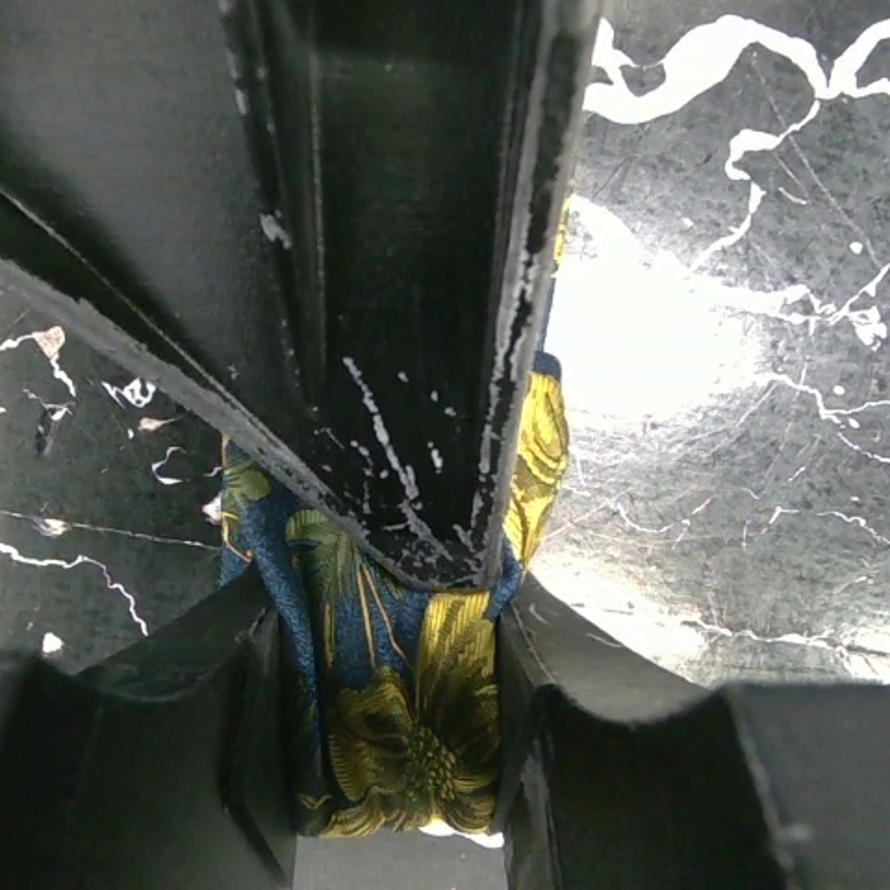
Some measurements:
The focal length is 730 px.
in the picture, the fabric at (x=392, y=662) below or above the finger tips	below
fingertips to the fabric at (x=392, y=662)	0.050 metres
